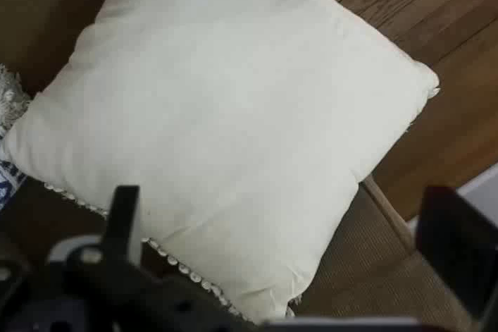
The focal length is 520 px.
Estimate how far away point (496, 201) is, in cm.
150.8
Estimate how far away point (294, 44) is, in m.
0.646
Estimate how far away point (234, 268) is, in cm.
65.9
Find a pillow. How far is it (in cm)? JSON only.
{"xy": [232, 99], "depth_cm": 63.0}
